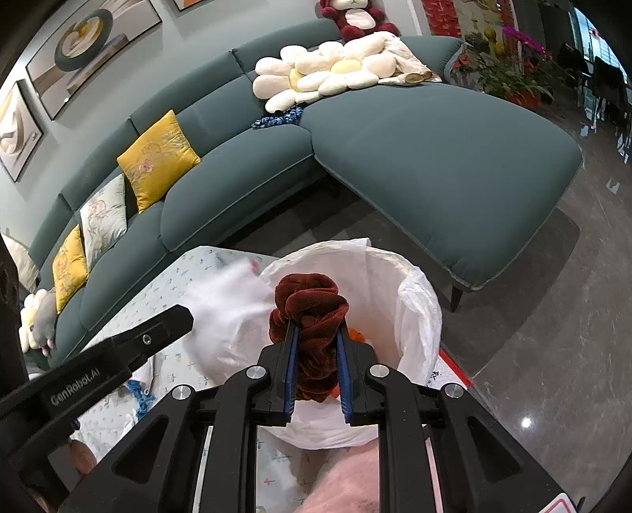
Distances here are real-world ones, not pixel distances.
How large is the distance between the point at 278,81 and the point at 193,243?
37.59 inches

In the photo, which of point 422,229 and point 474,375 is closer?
point 422,229

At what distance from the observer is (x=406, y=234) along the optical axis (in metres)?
0.521

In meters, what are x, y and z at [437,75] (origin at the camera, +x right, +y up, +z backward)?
(0.579, 0.914, -0.806)

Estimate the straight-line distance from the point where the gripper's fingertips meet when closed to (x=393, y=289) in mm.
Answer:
219

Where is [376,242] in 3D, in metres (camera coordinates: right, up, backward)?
(0.224, 0.088, -0.916)

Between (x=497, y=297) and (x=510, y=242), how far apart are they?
0.357m

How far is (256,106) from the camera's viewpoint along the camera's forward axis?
43.25 inches

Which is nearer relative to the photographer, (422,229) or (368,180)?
(422,229)

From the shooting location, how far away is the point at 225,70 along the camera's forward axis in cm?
100.5

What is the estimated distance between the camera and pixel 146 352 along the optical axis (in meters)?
0.098

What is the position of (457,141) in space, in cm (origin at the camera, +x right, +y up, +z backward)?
(35.3, 31.4, -48.7)

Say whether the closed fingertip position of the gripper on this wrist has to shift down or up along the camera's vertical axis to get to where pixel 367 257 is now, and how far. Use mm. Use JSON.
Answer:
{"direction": "up", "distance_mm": 47}

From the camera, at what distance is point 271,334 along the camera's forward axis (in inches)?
4.90

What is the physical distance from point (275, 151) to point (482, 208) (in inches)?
28.37

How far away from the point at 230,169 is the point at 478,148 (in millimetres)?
822

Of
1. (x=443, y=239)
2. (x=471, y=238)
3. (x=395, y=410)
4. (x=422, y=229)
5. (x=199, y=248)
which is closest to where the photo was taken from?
(x=395, y=410)

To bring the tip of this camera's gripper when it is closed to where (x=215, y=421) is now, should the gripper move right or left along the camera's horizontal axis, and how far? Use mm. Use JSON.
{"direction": "left", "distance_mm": 30}

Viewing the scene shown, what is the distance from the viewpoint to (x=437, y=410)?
2.50 inches

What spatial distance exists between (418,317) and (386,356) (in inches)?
8.34

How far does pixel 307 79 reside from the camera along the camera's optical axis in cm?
99.8

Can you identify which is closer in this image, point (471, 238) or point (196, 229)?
point (471, 238)

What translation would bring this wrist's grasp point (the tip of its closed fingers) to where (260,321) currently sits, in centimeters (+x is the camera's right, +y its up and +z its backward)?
(-3.7, 0.1, -2.2)

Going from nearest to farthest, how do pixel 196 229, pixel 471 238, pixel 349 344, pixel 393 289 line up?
pixel 349 344 < pixel 393 289 < pixel 471 238 < pixel 196 229

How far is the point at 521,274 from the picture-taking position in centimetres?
62.3

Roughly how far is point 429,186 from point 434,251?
0.451 feet

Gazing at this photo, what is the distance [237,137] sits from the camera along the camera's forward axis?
104.8cm
